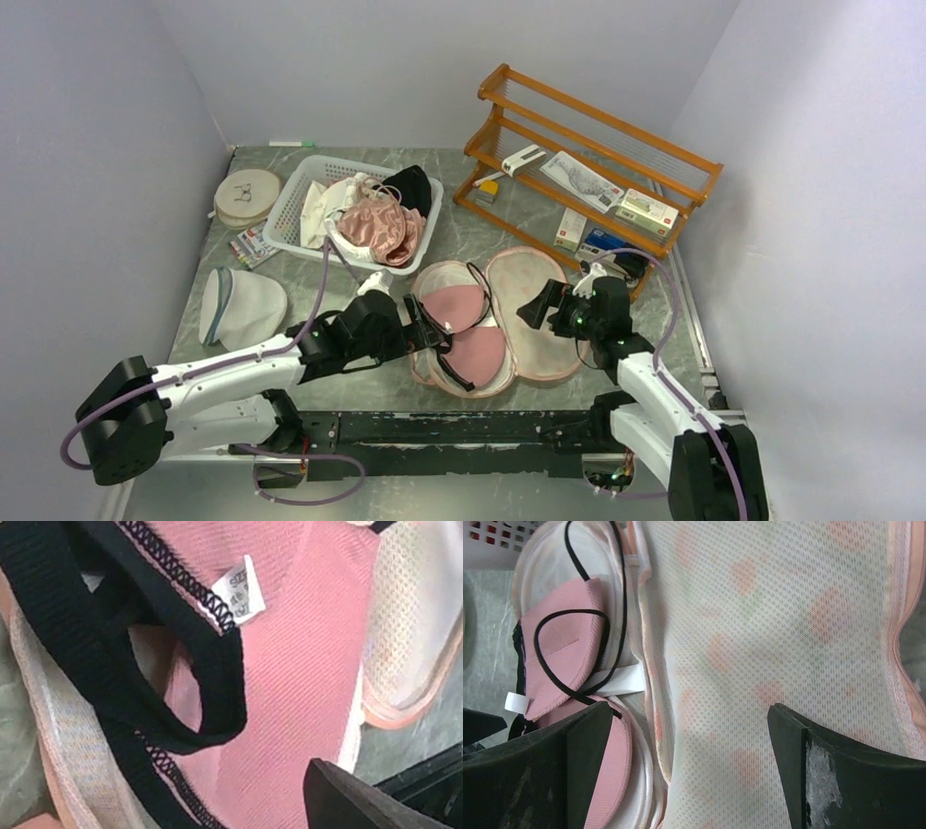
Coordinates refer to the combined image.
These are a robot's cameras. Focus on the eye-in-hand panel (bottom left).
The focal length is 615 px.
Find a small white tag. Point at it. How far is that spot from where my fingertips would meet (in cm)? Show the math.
Where the fingertips would meet: at (135, 770), depth ≈ 14.9 cm
Small white tag: at (243, 593), depth ≈ 17.2 cm
Forward = object depth - fingertip depth = 17.2 - 14.9 = 2.3 cm
Right of the fingertips ≈ 2.9 cm
Down from the fingertips ≈ -4.7 cm
Distance = √(forward² + right² + down²) = √(2.3² + 2.9² + (-4.7)²) = 6.0 cm
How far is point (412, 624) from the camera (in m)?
0.30
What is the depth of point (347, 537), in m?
0.24
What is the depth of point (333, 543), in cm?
24.2
